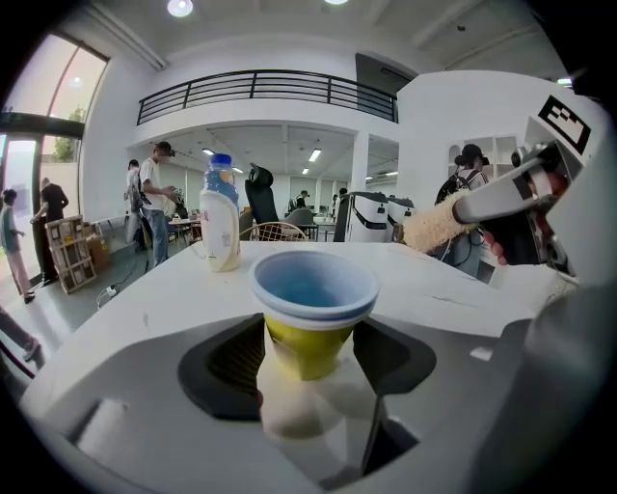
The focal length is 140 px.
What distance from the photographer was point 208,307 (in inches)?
5.75

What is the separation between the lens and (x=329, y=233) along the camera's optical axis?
10.157ft

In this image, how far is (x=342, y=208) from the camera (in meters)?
2.190

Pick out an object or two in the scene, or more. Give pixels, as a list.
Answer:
- cup (312, 300)

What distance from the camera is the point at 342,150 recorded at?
3.815 meters

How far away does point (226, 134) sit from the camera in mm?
2828

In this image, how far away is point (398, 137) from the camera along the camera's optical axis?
7.785 feet

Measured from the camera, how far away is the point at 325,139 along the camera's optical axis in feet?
10.598

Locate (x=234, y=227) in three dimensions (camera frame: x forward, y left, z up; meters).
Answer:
(0.231, 0.123, 0.029)

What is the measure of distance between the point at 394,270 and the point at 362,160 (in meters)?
2.942

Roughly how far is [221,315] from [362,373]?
0.488 feet

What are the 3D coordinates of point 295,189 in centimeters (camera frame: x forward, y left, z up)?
(508.6, 42.2, 200.2)

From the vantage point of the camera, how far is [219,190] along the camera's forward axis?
0.196m

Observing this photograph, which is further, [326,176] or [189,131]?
[326,176]

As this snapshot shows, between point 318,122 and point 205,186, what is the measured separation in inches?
116.49

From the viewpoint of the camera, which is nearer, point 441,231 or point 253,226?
point 441,231

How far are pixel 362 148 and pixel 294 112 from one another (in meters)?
1.449

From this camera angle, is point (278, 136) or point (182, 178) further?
point (182, 178)
